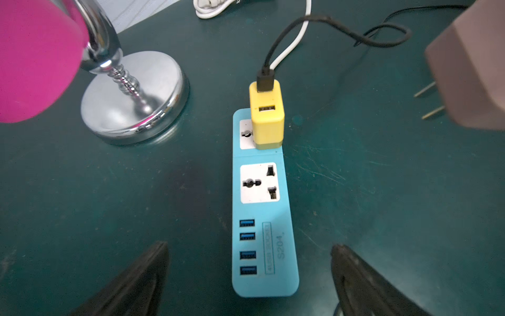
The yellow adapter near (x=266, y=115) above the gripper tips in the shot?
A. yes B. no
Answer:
A
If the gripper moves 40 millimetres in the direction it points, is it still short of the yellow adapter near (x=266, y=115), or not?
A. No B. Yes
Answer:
B
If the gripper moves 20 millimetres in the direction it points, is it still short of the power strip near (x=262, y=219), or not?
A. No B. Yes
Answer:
B
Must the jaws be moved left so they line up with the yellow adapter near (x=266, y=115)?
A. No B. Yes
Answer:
A
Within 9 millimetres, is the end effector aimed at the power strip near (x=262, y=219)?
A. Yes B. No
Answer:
B
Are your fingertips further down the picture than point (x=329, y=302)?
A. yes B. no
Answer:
B
